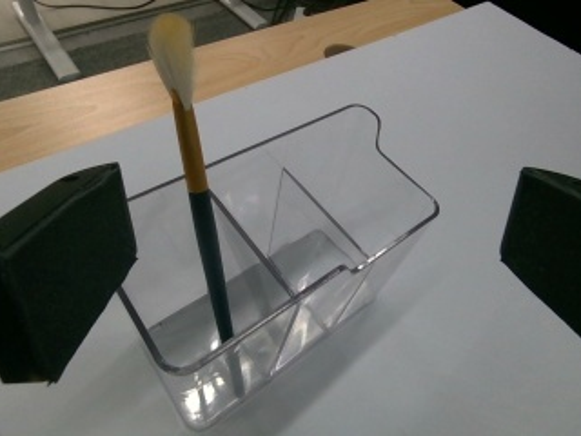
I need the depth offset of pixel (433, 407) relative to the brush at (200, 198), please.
0.063 m behind.

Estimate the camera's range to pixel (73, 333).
About 0.069 m.

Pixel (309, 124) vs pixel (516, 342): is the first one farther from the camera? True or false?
False.

